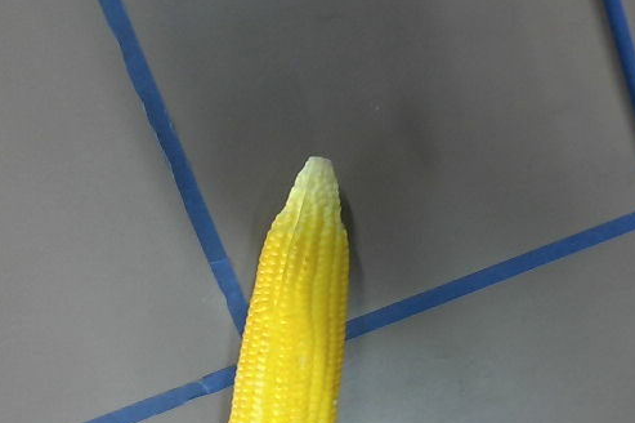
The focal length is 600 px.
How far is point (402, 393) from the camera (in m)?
0.30
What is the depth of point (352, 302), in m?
0.29
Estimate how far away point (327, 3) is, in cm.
27.4
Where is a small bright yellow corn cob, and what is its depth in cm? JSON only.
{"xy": [286, 386], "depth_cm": 25.9}
